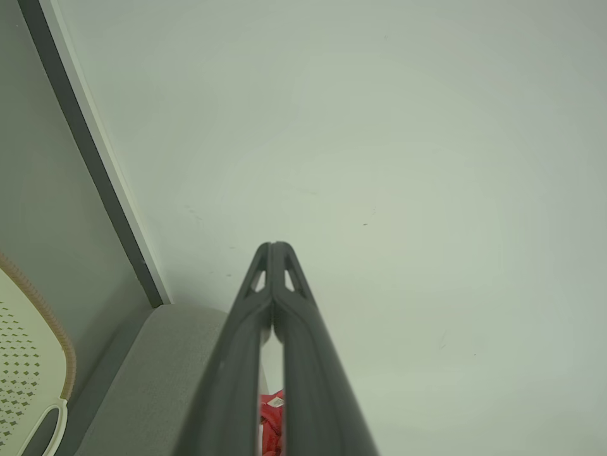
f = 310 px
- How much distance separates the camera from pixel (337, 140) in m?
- 0.524 meters
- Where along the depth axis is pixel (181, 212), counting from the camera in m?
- 0.623 meters
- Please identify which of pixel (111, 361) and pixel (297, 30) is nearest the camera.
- pixel (297, 30)
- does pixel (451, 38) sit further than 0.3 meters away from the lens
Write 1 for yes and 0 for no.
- 1
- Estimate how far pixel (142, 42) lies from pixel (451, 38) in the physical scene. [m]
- 0.464 meters
